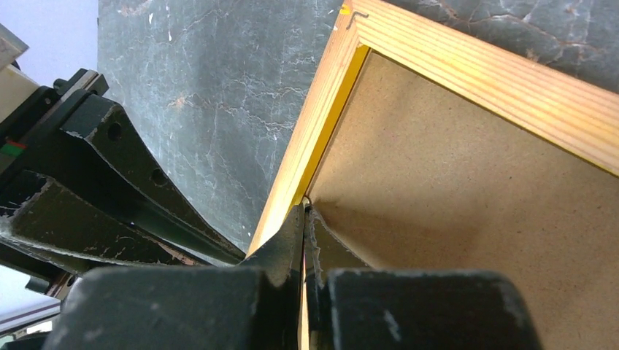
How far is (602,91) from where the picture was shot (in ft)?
0.25

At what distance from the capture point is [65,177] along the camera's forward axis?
12.4cm

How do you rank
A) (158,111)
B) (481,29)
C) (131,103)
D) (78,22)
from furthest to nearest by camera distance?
(78,22) → (131,103) → (158,111) → (481,29)

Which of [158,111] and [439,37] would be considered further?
[158,111]

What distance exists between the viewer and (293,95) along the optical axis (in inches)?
6.69

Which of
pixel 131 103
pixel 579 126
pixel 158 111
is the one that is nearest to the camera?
pixel 579 126

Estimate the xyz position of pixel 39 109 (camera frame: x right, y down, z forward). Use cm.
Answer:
(-10.3, -2.6, 12.0)

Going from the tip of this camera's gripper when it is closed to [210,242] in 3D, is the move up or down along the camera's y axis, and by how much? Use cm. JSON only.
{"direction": "down", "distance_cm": 1.9}

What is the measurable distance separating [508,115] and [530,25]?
0.03 metres

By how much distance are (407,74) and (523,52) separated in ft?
0.12

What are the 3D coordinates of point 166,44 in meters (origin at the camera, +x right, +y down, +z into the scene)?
(-0.124, -0.116, 0.275)

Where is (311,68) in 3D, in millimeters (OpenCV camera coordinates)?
(2, -54, 159)

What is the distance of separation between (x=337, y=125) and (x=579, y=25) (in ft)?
0.27

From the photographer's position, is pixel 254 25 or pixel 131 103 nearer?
pixel 254 25

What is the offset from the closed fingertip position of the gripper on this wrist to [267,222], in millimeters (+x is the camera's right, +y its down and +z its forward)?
(-20, 8, 16)

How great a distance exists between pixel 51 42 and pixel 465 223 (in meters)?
0.58

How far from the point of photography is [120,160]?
0.13 meters

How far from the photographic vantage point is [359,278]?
0.108 ft

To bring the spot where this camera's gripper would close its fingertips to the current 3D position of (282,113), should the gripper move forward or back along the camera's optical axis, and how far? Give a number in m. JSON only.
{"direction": "forward", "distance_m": 0.028}

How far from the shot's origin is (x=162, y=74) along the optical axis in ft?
0.94

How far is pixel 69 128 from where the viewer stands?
0.12 m

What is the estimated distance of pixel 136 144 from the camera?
13.8cm

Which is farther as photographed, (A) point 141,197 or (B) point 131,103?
(B) point 131,103

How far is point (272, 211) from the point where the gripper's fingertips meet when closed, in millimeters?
20

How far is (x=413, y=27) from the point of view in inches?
4.02

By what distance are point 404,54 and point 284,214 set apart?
90 mm
